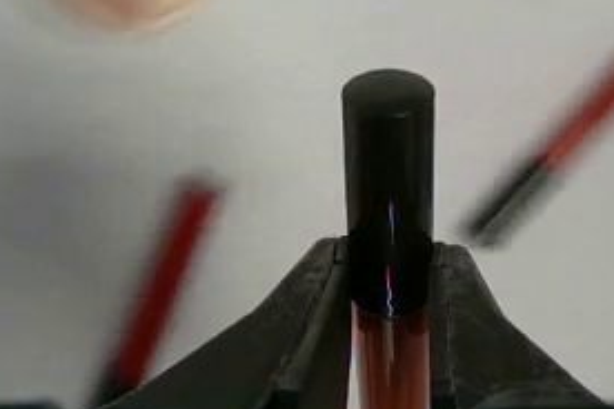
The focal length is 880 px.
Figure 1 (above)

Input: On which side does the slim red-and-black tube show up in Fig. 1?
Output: right
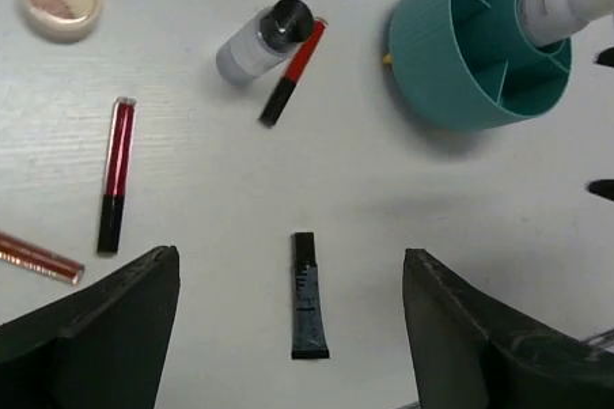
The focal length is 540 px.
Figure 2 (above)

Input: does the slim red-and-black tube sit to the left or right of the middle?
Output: left
